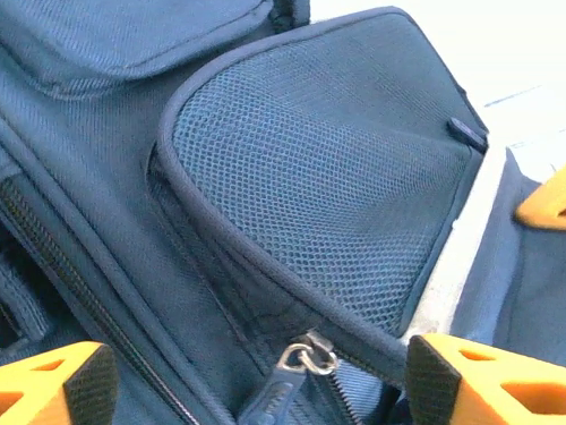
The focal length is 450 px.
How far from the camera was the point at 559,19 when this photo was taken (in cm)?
63.7

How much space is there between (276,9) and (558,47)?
623 millimetres

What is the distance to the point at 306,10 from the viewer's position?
0.630ft

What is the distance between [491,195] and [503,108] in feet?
2.040

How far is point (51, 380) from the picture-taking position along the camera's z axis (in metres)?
0.071

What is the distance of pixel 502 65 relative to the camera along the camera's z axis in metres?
0.694

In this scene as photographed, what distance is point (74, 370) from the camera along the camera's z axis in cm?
7.5

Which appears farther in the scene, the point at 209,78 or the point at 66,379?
the point at 209,78

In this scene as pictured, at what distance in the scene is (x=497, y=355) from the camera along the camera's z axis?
0.081 metres

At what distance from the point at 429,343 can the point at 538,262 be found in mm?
104

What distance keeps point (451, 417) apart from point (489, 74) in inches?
29.17

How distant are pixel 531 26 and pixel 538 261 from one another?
0.630 meters

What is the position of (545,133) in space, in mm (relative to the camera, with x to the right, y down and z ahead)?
(393, -120, 687)

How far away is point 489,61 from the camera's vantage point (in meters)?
0.703

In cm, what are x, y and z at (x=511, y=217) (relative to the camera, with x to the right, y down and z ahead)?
(8.4, 0.2, 17.0)

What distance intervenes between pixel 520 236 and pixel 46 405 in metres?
0.163

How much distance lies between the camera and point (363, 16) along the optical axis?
215 mm

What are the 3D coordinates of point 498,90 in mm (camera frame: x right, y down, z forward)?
(336, -191, 707)

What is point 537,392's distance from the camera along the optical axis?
74mm
